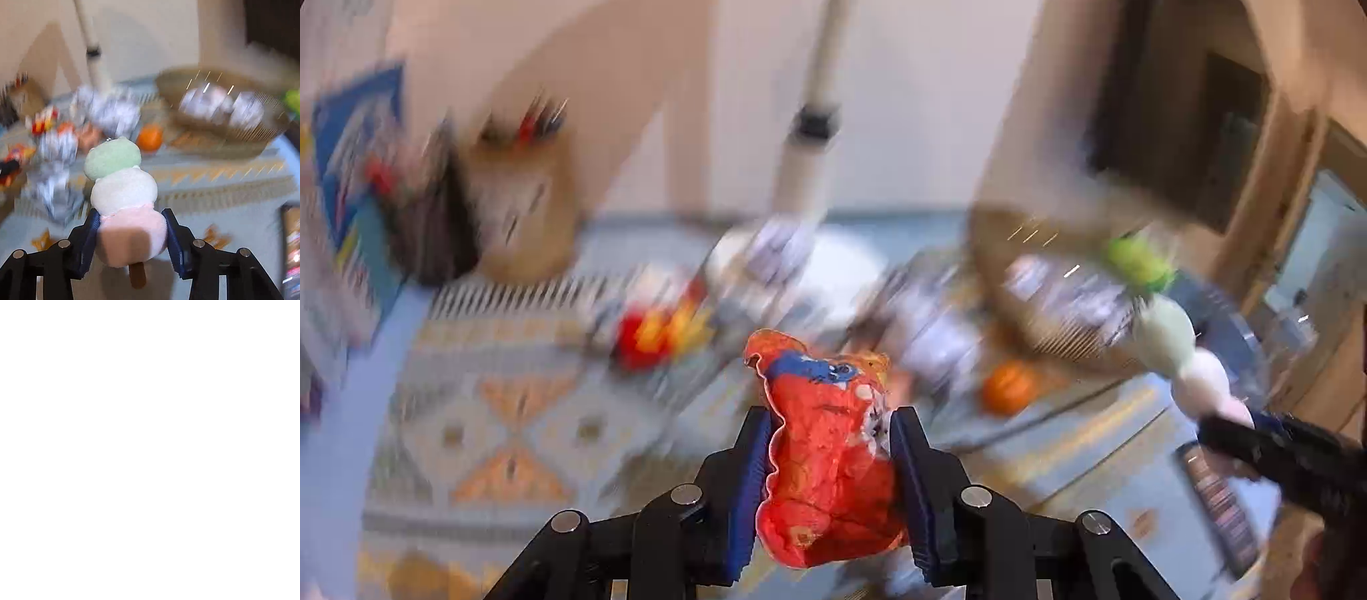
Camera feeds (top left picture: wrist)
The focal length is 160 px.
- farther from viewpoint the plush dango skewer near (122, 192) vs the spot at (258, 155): spot at (258, 155)
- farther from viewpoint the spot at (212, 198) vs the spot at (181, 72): spot at (181, 72)
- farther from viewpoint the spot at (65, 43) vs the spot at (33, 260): spot at (65, 43)
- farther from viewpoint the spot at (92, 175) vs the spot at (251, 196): spot at (251, 196)
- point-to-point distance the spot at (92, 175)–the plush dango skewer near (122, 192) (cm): 3.1
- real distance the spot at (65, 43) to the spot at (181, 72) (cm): 31.9
